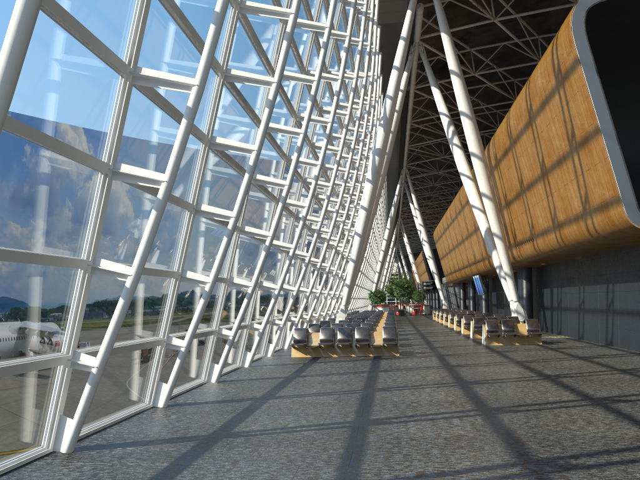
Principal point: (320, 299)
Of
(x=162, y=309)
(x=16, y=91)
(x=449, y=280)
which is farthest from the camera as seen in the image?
(x=449, y=280)

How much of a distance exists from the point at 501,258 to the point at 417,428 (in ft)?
57.6

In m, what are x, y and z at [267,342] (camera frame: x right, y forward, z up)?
(-1.62, 17.15, -1.32)

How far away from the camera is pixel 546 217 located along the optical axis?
17465 mm

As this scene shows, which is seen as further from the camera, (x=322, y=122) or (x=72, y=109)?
(x=322, y=122)

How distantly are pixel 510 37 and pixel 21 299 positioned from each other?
3572cm

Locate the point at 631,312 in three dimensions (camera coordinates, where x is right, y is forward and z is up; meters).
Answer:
(9.12, 16.13, -0.36)

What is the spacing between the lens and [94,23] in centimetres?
554

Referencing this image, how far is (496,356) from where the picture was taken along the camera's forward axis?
15.4 metres

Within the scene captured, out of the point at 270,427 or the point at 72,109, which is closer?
the point at 72,109

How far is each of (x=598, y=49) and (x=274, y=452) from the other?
14411 millimetres

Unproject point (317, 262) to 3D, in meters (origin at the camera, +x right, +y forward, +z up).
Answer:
(-0.10, 19.64, 1.34)

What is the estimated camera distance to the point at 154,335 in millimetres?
8753

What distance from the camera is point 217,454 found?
6111mm

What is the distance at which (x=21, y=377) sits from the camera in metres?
5.69

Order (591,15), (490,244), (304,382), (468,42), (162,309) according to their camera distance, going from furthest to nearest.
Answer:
(468,42) → (490,244) → (591,15) → (304,382) → (162,309)

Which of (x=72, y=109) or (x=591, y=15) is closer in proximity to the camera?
(x=72, y=109)

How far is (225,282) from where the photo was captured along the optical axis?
11.5 m

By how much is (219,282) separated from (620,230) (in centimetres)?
930

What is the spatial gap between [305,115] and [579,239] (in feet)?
28.8

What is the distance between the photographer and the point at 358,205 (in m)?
35.6

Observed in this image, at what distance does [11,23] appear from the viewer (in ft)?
11.5

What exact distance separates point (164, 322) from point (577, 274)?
17.0 metres
